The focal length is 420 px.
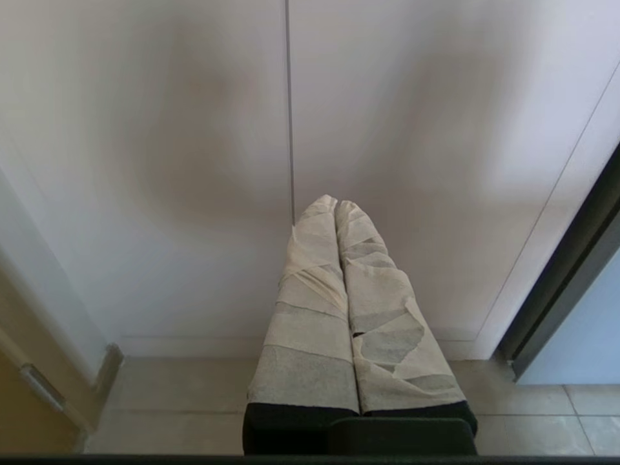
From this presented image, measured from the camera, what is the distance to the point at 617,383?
110.9 centimetres

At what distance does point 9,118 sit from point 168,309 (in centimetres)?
50.5

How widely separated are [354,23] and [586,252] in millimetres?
632

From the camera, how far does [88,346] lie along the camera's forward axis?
94.6cm

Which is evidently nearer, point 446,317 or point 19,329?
point 19,329

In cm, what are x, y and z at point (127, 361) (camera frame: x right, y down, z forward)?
(-48.9, 34.5, 110.4)

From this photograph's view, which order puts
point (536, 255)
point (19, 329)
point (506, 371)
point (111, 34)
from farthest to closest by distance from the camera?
point (506, 371)
point (536, 255)
point (19, 329)
point (111, 34)

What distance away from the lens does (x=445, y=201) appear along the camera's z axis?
76.9cm

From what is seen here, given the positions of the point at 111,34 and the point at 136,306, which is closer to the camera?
the point at 111,34

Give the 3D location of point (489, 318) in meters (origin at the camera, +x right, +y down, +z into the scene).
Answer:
(0.430, 0.206, 1.030)

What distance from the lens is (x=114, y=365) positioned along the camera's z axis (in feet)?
3.465

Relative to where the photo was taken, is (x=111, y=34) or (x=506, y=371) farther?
(x=506, y=371)

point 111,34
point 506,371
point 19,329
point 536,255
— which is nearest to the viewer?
point 111,34

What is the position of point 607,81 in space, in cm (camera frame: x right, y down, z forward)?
(42.9, -21.8, 62.5)

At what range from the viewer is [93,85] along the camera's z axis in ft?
1.937

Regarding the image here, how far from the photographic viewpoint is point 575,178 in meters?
0.744

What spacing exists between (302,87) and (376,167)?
0.187 meters

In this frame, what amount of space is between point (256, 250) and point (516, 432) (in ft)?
2.527

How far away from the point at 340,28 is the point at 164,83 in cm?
25.6

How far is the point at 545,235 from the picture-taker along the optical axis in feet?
2.745

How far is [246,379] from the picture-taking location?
107.8cm

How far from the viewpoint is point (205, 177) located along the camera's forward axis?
71.2 cm

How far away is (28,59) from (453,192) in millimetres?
684
